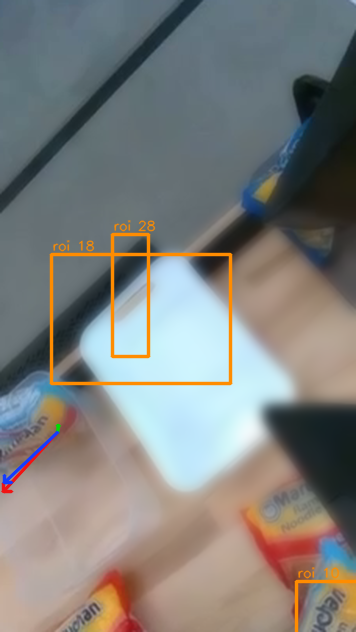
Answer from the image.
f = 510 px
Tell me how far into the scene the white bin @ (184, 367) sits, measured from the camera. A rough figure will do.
49cm.
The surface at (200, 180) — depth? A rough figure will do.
161cm.
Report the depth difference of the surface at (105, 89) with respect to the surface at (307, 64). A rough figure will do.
33cm.
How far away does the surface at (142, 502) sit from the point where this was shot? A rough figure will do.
49cm.
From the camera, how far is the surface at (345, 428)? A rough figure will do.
8cm.
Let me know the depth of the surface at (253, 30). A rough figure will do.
168cm.
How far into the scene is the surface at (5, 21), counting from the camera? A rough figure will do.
225cm.
